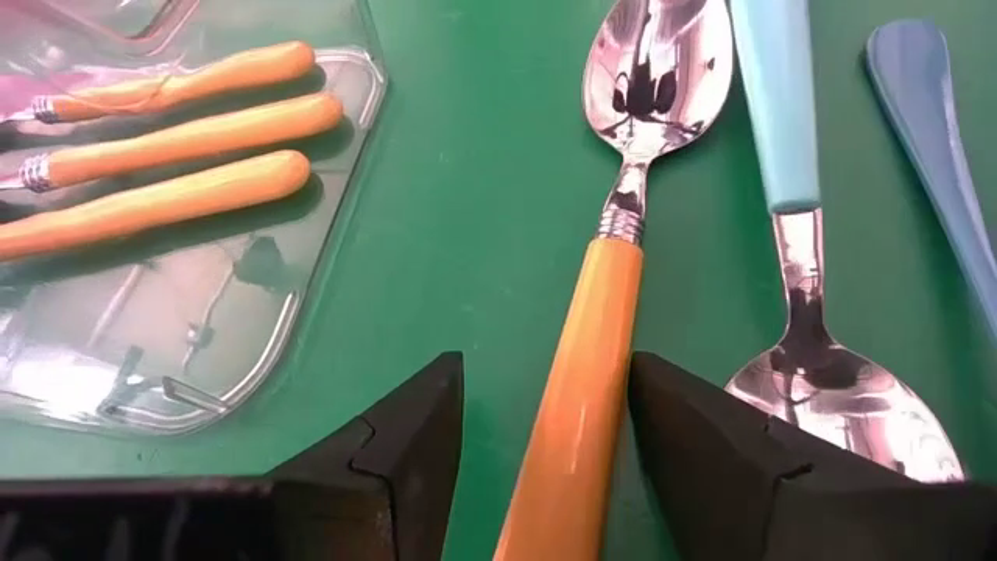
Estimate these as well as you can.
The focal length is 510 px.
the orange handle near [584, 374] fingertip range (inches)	0.5
